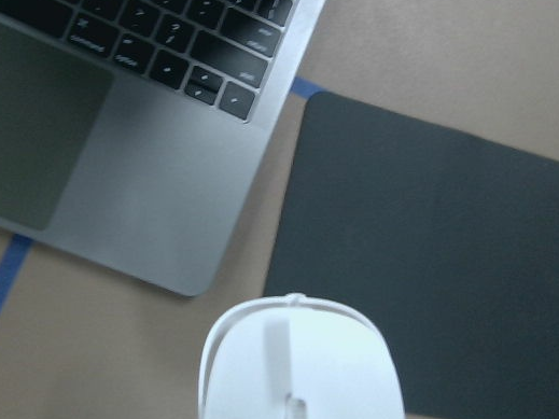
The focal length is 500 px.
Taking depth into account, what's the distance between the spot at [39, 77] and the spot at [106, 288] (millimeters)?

Estimated: 109 millimeters.

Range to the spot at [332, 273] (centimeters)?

It's roughly 28.0 centimeters from the lens.

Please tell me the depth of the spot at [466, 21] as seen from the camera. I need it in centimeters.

30.8 centimeters.

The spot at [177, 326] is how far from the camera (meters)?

About 0.258 meters from the camera.

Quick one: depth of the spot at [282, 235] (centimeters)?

27.4 centimeters or so.

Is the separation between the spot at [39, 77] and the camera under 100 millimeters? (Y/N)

N

